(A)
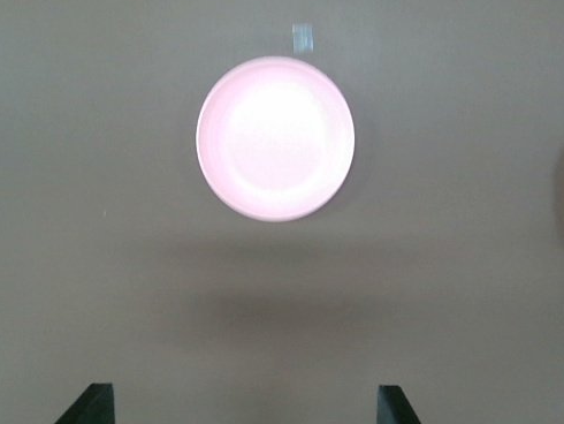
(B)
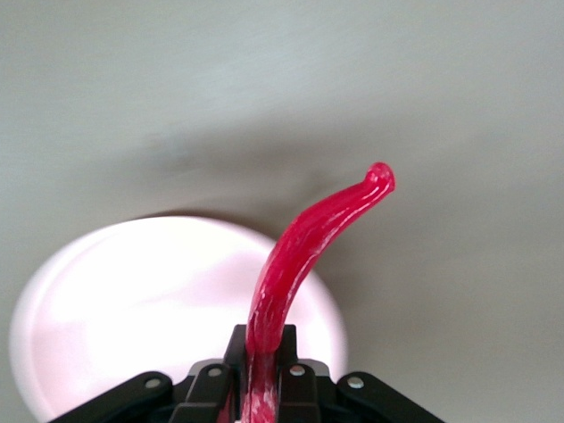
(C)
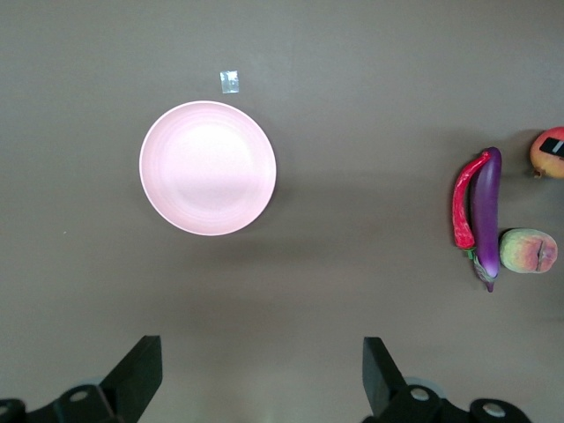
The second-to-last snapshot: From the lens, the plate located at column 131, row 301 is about twenty-three centimetres away.
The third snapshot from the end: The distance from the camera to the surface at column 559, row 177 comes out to fifty-eight centimetres.
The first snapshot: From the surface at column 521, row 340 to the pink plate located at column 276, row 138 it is forty-four centimetres.
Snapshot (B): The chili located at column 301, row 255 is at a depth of fourteen centimetres.
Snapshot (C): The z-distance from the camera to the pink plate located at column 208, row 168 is fifty-two centimetres.
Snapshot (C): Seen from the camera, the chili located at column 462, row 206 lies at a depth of fifty-five centimetres.
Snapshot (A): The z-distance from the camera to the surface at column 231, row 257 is sixty-one centimetres.
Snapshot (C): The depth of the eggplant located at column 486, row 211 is fifty-four centimetres.
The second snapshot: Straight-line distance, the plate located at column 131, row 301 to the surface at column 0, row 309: nine centimetres.
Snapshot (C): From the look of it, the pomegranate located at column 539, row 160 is fifty-three centimetres from the camera.
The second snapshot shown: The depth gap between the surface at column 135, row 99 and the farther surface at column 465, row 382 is six centimetres.
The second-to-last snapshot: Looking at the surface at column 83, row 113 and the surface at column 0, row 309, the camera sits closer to the surface at column 83, row 113.
